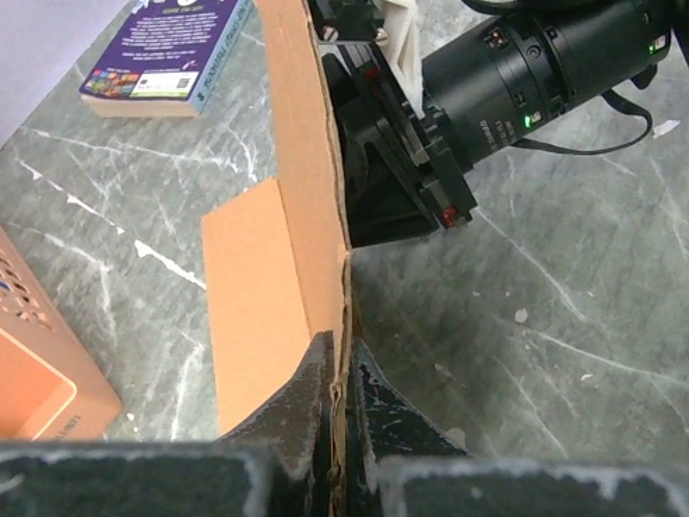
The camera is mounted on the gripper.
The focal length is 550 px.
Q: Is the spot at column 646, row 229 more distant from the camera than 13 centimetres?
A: yep
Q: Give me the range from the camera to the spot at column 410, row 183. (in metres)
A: 0.257
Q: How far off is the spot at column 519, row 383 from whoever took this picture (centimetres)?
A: 28.5
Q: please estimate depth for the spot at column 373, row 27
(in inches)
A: 7.5
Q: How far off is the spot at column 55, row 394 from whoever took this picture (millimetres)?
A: 400
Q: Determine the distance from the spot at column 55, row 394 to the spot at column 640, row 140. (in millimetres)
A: 432
